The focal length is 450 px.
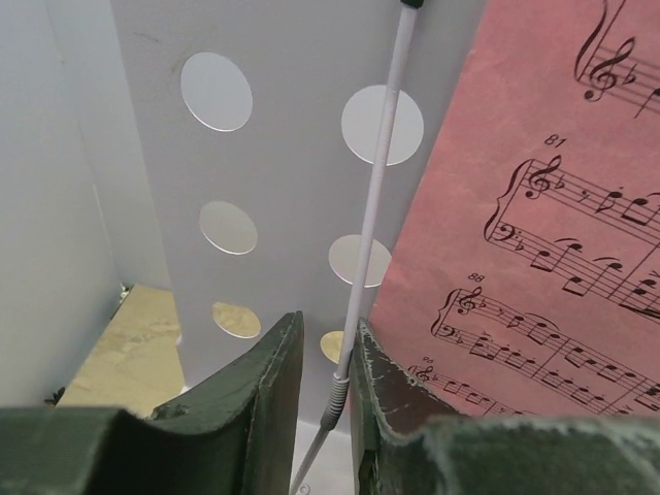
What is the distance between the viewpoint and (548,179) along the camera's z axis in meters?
0.106

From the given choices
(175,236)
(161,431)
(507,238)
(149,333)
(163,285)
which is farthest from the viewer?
(163,285)

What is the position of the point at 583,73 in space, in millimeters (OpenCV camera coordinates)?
(51, -35, 87)

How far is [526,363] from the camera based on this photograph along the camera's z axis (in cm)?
13.9

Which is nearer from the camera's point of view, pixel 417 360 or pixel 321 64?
pixel 321 64

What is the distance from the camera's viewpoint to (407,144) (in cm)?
11.9

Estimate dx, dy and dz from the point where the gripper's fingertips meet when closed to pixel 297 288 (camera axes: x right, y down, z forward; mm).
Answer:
(-10, -10, 14)

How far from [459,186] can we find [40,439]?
0.347ft

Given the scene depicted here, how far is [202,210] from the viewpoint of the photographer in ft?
0.506

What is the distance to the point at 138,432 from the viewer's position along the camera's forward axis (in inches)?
1.34

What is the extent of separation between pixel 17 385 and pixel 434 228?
0.652 meters

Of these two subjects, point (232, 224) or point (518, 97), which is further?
point (232, 224)

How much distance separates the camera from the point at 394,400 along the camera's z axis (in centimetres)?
7.7

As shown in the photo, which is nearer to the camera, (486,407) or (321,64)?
(321,64)

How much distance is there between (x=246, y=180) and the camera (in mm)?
143

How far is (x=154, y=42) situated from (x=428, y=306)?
0.365 feet

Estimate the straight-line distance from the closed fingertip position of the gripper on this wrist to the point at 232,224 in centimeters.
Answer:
4.7

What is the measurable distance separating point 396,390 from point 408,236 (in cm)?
5.8

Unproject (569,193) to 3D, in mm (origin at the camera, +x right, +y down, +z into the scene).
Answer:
(58, -13, 105)

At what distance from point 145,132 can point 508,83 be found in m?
0.107

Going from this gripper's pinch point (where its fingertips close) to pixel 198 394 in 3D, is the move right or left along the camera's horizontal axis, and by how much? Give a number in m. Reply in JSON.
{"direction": "left", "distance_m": 0.023}

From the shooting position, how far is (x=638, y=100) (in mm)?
83

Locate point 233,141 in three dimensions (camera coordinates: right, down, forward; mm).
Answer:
(-29, -32, 135)

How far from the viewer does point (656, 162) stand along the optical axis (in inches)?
3.49

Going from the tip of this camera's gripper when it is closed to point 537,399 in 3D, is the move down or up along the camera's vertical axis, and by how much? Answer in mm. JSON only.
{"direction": "down", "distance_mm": 26}

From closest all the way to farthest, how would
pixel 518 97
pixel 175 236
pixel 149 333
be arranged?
1. pixel 518 97
2. pixel 175 236
3. pixel 149 333
